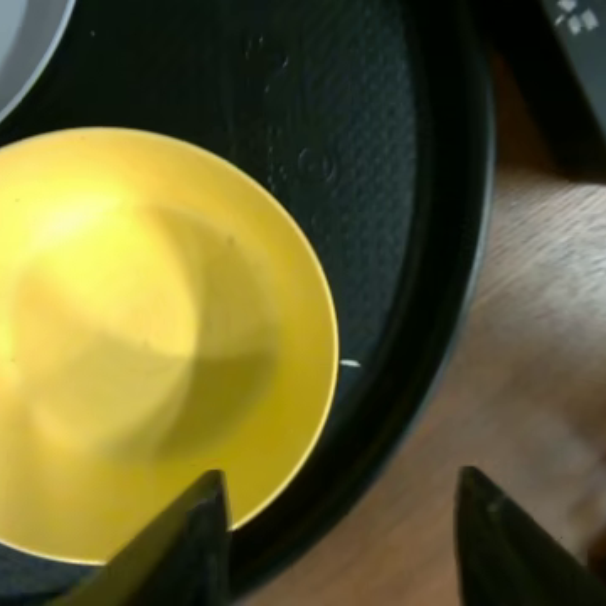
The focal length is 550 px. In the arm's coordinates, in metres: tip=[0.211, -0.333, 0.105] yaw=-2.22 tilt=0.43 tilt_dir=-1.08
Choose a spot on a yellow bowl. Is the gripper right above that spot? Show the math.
Yellow bowl: at (95, 337)
Going straight down, the gripper lands at: (296, 393)
Gap right in the picture ≈ -0.066 m
Gap up in the picture ≈ 0.015 m
Picture right, in the arm's axes = (cos(yaw), sin(yaw)) = (cos(-2.22), sin(-2.22)) = (-0.605, -0.797)
Picture up, in the arm's axes = (-sin(yaw), cos(yaw)) = (0.797, -0.605)
Move = gap right × picture right + gap up × picture up = -0.066 × (-0.605, -0.797) + 0.015 × (0.797, -0.605) = (0.052, 0.044) m
New position = tip + move = (0.211, -0.333) + (0.052, 0.044) = (0.263, -0.289) m
Distance to move = √(0.052² + 0.044²) = 0.068 m
Lined up (within 0.02 m)? 0.068 ≥ 0.02, so no
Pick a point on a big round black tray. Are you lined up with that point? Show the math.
Big round black tray: at (379, 152)
Going straight down, the gripper lands at: (296, 393)
Gap right in the picture ≈ 0.034 m
Gap up in the picture ≈ 0.083 m
Picture right, in the arm's axes = (cos(yaw), sin(yaw)) = (cos(-2.22), sin(-2.22)) = (-0.605, -0.797)
Picture up, in the arm's axes = (-sin(yaw), cos(yaw)) = (0.797, -0.605)
Move = gap right × picture right + gap up × picture up = 0.034 × (-0.605, -0.797) + 0.083 × (0.797, -0.605) = (0.046, -0.077) m
New position = tip + move = (0.211, -0.333) + (0.046, -0.077) = (0.257, -0.410) m
Distance to move = √(0.046² + (-0.077)²) = 0.090 m
Lined up (within 0.02 m)? 0.090 ≥ 0.02, so no
